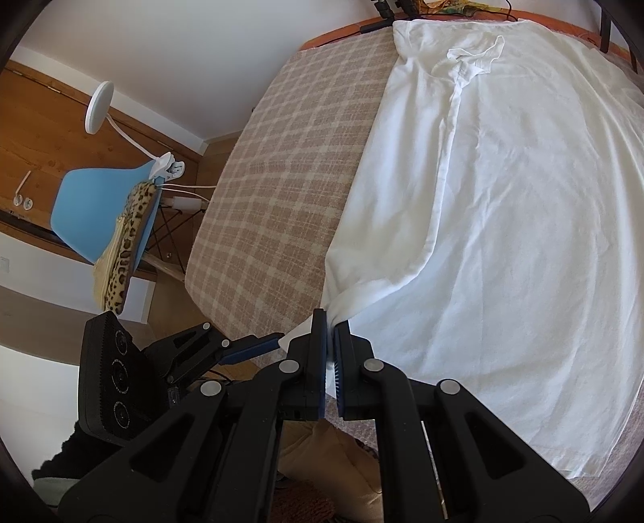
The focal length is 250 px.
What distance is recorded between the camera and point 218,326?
315 mm

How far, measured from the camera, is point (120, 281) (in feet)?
1.536

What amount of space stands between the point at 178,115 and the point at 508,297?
160.7 centimetres

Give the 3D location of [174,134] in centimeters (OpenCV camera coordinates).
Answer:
(-95.0, -76.2, 125.4)

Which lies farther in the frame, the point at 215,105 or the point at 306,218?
the point at 215,105

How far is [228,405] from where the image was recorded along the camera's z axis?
0.062 meters

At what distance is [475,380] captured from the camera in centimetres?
13.2

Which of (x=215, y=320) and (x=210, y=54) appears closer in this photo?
(x=215, y=320)

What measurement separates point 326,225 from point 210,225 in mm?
258

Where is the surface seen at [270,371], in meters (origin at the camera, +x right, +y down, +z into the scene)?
(-0.018, 0.039, 0.075)

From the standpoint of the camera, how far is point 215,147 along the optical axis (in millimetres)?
1362

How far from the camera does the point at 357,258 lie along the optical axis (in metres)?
0.209

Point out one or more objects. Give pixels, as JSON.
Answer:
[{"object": "blue chair", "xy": [101, 213]}]

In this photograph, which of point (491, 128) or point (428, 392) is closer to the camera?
point (428, 392)

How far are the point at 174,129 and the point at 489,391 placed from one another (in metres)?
1.777

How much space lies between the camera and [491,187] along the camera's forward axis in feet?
0.519

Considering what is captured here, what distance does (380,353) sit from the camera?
0.587 feet

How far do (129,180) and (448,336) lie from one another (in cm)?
100.3
